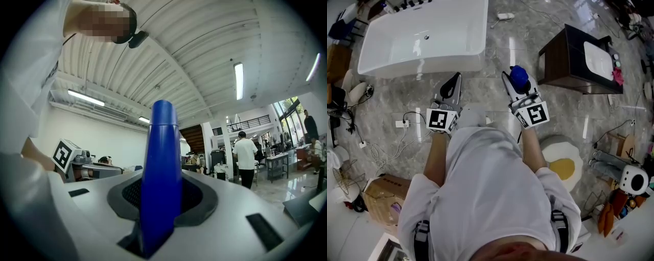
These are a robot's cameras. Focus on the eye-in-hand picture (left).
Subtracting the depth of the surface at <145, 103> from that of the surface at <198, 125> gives 1.5 meters.
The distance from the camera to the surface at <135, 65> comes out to 1.2 meters.
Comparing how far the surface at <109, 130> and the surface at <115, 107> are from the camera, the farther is the surface at <109, 130>.
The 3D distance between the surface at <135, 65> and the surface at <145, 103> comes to 1.3 meters.
